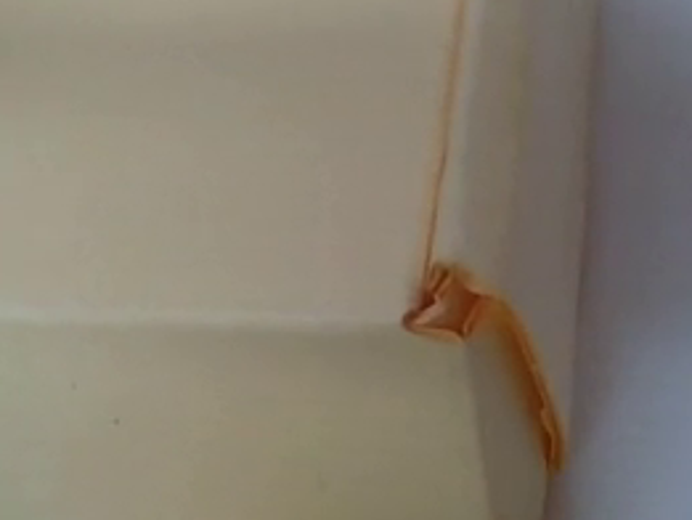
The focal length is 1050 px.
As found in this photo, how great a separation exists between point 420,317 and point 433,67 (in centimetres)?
2.0

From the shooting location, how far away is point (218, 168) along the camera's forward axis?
0.077m

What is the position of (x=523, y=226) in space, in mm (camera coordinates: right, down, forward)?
(14, -3, 81)

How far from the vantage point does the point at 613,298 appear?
10.9 centimetres

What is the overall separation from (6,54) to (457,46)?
3.9 cm

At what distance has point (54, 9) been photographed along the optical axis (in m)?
0.091

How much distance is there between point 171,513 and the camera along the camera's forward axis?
0.287 feet

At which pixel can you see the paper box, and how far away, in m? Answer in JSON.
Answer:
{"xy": [35, 62], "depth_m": 0.088}

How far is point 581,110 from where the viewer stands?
0.111 m

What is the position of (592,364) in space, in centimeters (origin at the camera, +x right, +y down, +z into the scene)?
(2.5, 1.1, 10.6)

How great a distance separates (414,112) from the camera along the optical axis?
75mm

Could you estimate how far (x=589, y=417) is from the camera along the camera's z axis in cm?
10.4

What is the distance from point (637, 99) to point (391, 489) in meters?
0.062

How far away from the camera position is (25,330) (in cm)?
7.6
